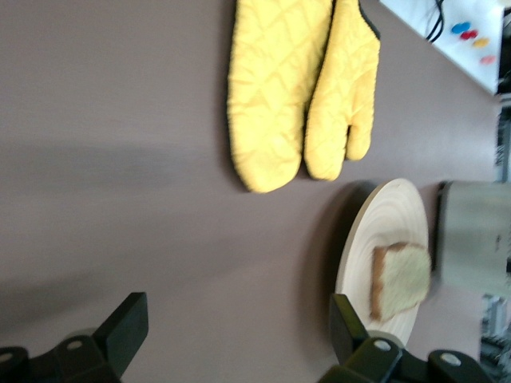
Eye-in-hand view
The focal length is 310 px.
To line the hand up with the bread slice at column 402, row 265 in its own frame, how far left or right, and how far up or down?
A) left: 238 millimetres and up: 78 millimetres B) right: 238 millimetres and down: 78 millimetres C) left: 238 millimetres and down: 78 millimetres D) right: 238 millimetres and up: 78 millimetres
B) right: 238 millimetres and down: 78 millimetres
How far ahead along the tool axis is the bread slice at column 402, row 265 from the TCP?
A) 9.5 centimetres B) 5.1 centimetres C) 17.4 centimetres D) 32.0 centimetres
D) 32.0 centimetres
